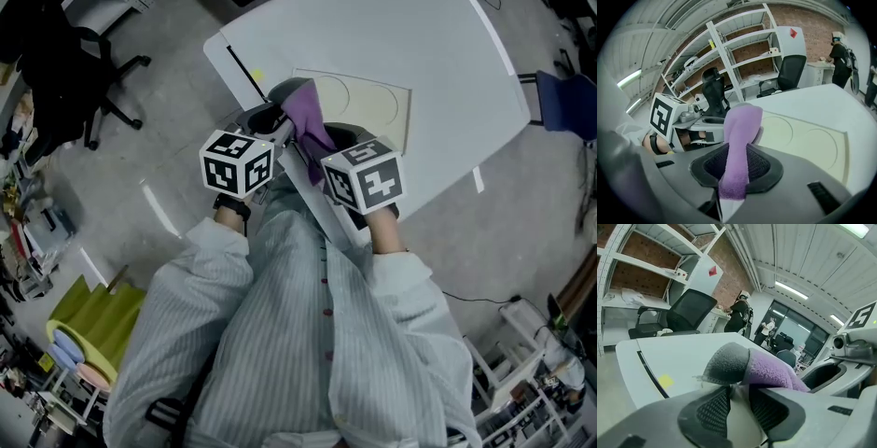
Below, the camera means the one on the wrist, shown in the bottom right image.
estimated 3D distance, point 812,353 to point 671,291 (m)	6.1
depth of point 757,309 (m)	4.7
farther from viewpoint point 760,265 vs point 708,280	point 760,265
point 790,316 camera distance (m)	4.3
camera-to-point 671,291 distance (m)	1.3
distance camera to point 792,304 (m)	4.0
